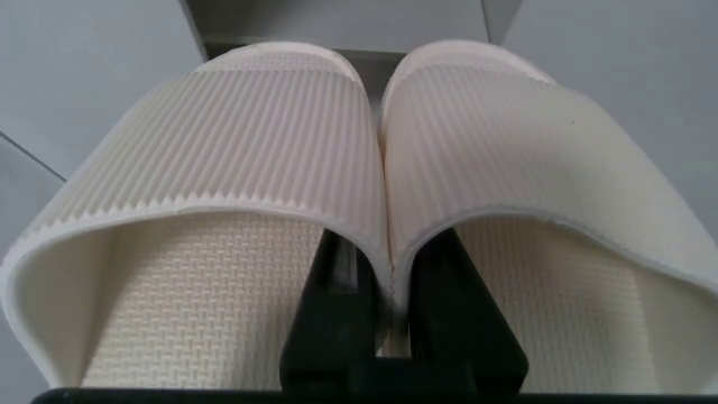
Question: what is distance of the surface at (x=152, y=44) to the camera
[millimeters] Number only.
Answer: 286

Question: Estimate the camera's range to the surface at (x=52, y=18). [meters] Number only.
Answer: 0.270

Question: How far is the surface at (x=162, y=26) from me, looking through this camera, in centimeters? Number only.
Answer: 27.1

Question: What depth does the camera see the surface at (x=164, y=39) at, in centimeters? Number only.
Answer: 28.2

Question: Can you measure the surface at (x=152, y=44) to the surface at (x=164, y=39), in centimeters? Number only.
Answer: 1.3

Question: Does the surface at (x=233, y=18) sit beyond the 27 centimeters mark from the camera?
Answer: yes

